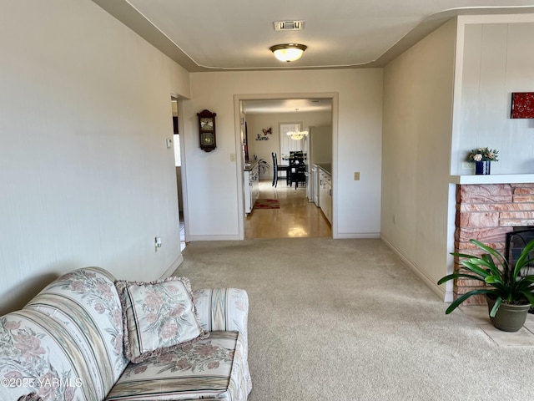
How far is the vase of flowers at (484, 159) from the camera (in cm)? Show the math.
Edges: (466, 159), (498, 159)
True span ≈ 26.1 cm
Span in pixels = 498 − 466 = 32 px
Focal length ≈ 380 px
Depth = focal length × true span ÷ span in pixels = 380 × 26.1 ÷ 32 = 309.9 cm
